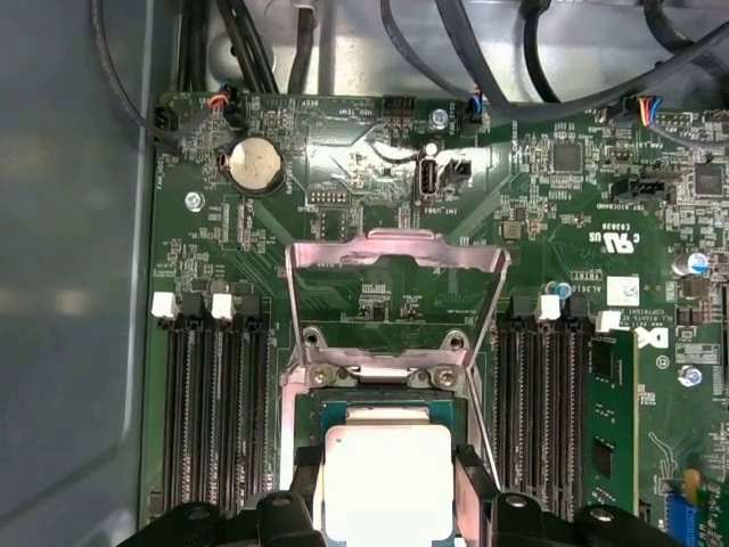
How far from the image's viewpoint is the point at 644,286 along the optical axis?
6.97 inches

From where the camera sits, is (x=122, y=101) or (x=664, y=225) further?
(x=664, y=225)

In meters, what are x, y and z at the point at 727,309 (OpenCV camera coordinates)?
(0.144, 0.012, 0.176)

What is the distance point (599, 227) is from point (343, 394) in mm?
119

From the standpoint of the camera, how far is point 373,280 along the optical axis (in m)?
0.175

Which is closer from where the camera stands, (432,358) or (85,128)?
(85,128)

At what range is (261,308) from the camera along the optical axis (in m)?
0.169

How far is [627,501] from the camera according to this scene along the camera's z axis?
0.143 metres

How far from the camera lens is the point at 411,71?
0.193 metres

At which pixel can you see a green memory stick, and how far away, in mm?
(608, 422), 154 mm

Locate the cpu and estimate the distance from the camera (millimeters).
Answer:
[387,483], 147 millimeters

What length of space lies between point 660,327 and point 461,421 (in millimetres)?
87

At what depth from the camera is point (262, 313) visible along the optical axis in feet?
0.537

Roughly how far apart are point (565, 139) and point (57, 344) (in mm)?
190

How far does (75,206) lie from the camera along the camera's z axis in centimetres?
13.1

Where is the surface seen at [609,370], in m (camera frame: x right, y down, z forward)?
(0.085, 0.032, 0.154)

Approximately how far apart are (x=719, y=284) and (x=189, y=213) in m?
0.211

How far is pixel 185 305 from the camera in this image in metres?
0.157

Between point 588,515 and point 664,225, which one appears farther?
point 664,225

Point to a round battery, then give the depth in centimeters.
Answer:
(252, 161), 17.0 centimeters
